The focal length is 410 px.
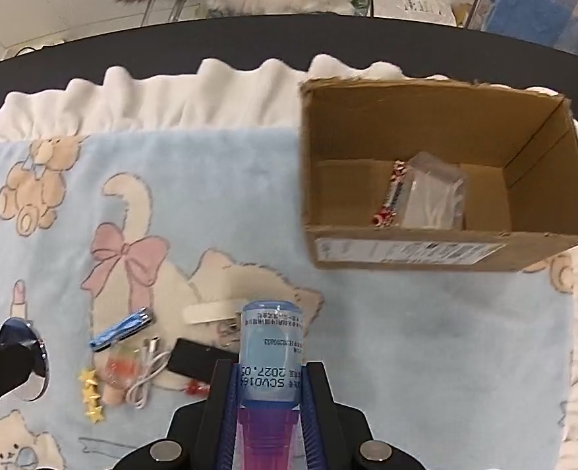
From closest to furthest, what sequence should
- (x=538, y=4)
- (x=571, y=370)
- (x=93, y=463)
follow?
(x=571, y=370) < (x=93, y=463) < (x=538, y=4)

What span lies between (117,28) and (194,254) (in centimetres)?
153.8

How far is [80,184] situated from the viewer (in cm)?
40.9

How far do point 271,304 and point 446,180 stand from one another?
285 millimetres

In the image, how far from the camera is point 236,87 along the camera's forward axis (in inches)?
16.54

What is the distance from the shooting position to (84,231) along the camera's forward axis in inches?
15.52

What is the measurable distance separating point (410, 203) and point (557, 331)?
189 mm

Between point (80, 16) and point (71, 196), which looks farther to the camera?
point (80, 16)

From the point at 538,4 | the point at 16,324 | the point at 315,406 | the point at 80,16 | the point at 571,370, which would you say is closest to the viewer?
the point at 315,406

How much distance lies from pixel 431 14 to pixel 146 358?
126.7cm

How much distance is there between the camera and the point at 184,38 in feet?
1.51

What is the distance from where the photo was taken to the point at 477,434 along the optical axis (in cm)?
30.1

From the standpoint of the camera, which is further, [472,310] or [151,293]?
[151,293]

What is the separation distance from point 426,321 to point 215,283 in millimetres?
193

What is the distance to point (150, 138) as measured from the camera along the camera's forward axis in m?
0.41

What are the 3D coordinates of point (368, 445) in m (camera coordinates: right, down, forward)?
(0.017, 0.042, 0.073)

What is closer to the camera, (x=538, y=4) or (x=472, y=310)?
(x=472, y=310)

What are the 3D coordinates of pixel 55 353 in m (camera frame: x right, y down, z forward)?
(-0.244, 0.121, 0.361)

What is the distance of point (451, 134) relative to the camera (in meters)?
0.31

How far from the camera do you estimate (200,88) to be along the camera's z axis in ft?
1.32

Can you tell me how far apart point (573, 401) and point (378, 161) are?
298 millimetres

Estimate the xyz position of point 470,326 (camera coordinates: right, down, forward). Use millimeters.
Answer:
(162, 78, 328)

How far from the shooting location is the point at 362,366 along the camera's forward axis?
13.03 inches
